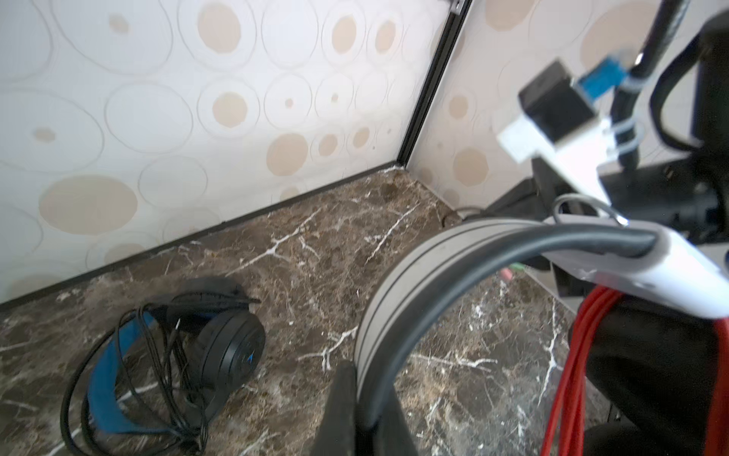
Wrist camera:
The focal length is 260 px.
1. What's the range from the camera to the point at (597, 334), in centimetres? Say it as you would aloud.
thirteen centimetres
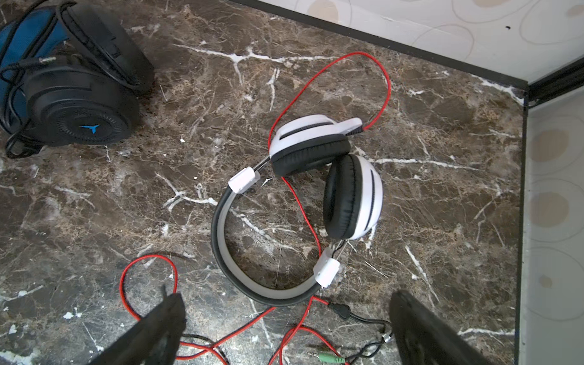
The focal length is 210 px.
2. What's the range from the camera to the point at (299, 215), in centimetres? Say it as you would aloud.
thirty-one centimetres
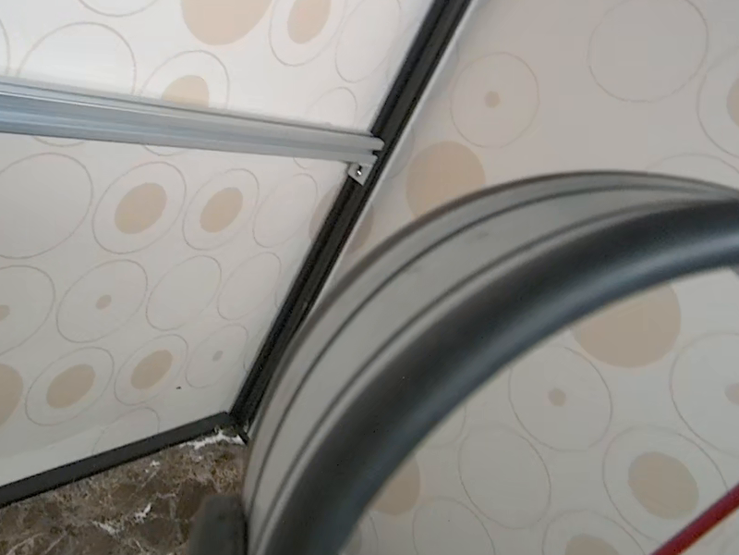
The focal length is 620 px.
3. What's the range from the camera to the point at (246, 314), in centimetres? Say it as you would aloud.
eighty-five centimetres
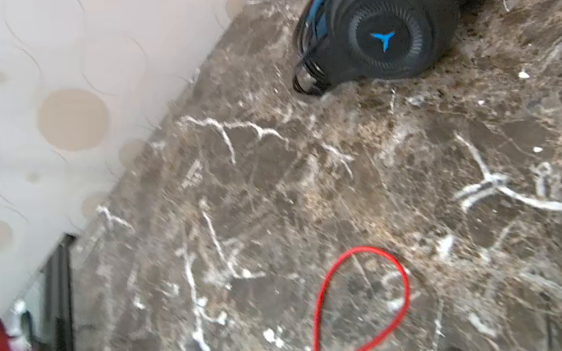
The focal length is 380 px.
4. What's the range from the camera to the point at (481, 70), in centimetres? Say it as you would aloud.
twenty-six centimetres
